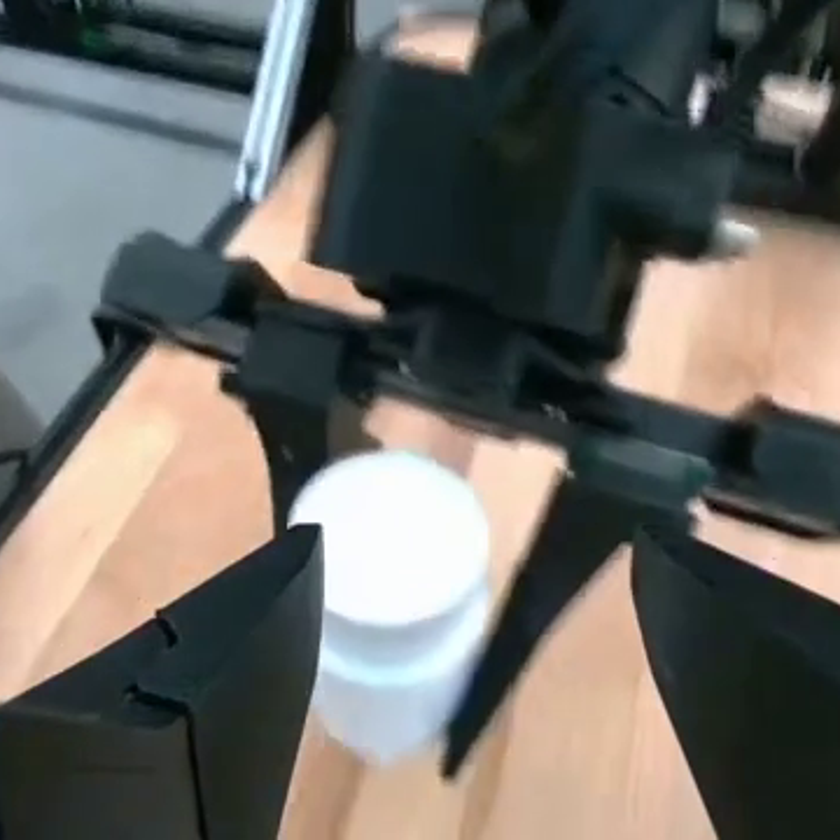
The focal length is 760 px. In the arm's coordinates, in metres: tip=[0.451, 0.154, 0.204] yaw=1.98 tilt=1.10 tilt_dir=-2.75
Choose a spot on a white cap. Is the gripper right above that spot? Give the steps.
White cap: at (395, 512)
Going straight down, the gripper lands at: (457, 650)
Error right in the image ≈ -0.011 m
Error up in the image ≈ 0.021 m
Image right, in the arm's axes = (cos(yaw), sin(yaw)) = (cos(1.98), sin(1.98)) = (-0.398, 0.917)
Image up, in the arm's axes = (-sin(yaw), cos(yaw)) = (-0.917, -0.398)
Move = error right × image right + error up × image up = -0.011 × (-0.398, 0.917) + 0.021 × (-0.917, -0.398) = (-0.015, -0.018) m
Target = tip + move = (0.451, 0.154) + (-0.015, -0.018) = (0.436, 0.136) m
Distance to move = √((-0.015)² + (-0.018)²) = 0.023 m
Lined up (within 0.02 m)? 0.023 ≥ 0.02, so no
